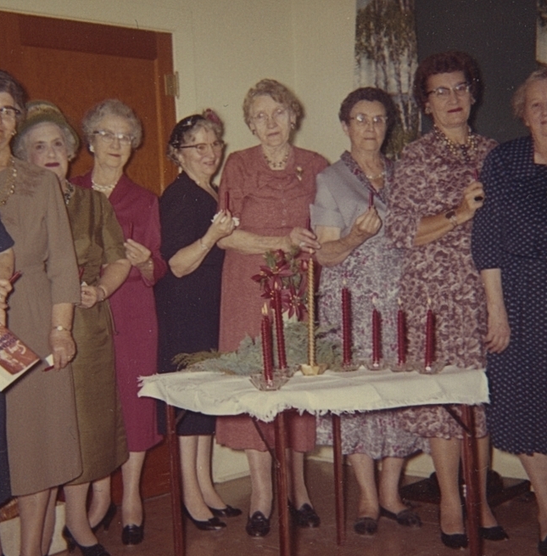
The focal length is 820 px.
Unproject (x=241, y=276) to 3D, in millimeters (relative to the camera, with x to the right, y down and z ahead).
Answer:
(-132, -7, 3361)

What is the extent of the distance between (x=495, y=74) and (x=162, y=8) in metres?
1.71

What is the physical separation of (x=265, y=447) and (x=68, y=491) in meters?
0.80

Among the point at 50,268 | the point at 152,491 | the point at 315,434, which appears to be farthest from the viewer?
the point at 152,491

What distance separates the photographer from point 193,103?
4.39 meters

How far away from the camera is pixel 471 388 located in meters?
2.49

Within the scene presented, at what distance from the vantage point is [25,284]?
2.79 m

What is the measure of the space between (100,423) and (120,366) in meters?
0.31

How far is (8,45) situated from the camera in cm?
365

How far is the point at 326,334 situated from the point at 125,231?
3.13 ft

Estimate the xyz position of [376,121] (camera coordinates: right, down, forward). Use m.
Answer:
(0.42, -0.63, 3.32)

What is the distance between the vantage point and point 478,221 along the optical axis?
301cm

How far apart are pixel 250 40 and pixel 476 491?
9.82 ft

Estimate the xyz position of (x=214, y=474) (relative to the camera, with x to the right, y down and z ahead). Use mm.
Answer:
(-314, 1053, 4376)

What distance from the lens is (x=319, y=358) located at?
2619 millimetres

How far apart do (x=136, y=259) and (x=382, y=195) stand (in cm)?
103

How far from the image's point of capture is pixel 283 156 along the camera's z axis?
343cm

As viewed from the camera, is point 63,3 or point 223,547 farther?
point 63,3

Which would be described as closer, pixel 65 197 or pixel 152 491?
pixel 65 197

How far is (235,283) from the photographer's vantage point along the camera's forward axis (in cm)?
338

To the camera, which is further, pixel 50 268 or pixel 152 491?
pixel 152 491

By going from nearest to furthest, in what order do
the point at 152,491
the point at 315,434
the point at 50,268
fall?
the point at 50,268
the point at 315,434
the point at 152,491

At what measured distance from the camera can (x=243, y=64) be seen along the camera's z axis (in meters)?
4.63
